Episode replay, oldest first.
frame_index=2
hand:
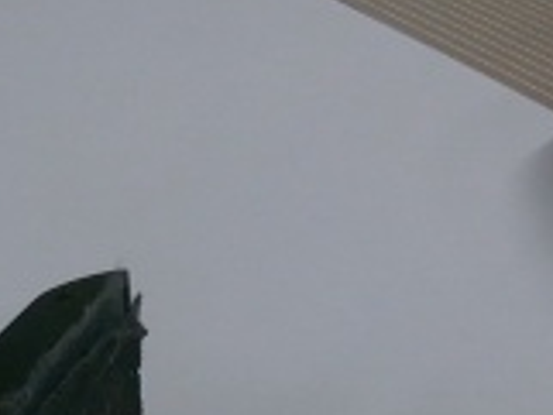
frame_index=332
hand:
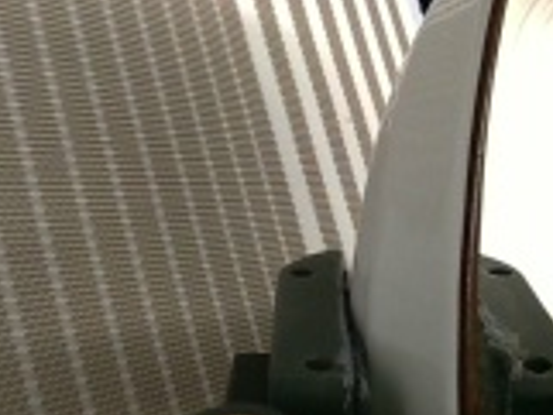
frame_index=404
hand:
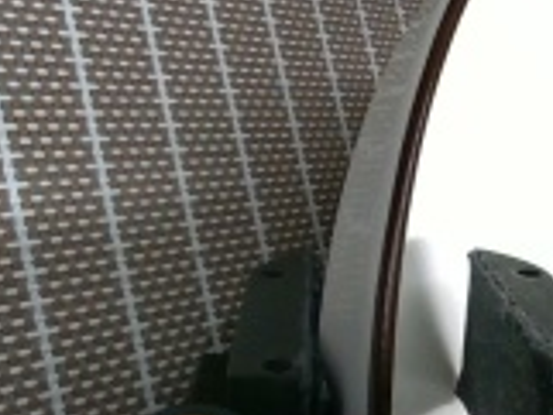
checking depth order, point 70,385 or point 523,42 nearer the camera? Point 70,385
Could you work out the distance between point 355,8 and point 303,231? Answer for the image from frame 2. 0.203m
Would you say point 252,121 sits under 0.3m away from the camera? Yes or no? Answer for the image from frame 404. Yes
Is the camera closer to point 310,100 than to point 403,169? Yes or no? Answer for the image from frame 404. No
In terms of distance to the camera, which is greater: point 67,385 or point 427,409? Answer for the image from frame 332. Point 67,385
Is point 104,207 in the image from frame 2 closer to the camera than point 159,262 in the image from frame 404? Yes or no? No
